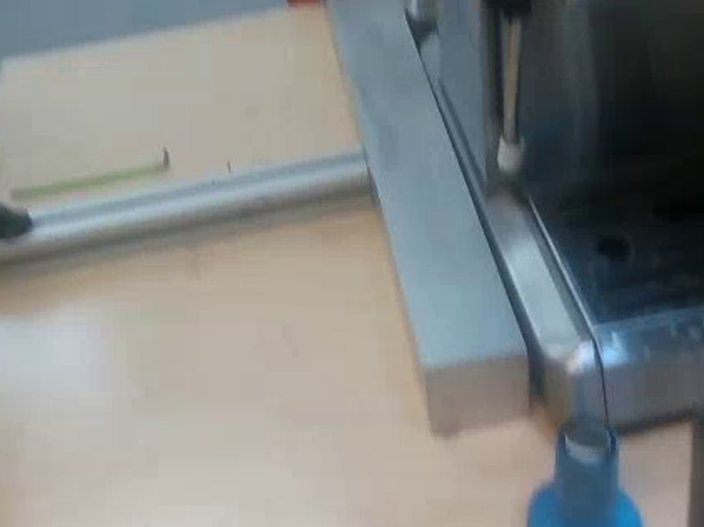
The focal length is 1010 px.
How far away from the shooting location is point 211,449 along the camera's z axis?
529mm

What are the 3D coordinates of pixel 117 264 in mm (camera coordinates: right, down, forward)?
(-150, 1, 641)

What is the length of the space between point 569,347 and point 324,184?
213 mm

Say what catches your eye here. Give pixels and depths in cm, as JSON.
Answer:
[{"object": "wooden table", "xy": [226, 387], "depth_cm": 55.7}, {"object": "blue tamper", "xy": [583, 506], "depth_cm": 43.5}]

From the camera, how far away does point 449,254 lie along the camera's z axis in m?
0.541

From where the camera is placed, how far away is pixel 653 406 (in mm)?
492

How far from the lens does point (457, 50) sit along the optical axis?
60.6 cm

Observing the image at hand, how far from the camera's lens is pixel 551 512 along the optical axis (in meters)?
0.460

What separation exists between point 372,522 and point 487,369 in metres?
0.092

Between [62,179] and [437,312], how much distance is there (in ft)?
1.082

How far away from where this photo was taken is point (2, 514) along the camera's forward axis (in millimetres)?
514

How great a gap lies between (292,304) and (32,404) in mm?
159

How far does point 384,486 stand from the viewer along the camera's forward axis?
0.501 m

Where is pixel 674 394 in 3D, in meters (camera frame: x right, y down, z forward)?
(0.152, 0.062, 0.489)

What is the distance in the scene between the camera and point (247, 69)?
0.785 m

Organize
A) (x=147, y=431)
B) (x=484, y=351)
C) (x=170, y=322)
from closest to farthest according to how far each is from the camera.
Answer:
(x=484, y=351)
(x=147, y=431)
(x=170, y=322)

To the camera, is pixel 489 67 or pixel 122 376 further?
pixel 122 376

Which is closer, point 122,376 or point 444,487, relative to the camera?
point 444,487
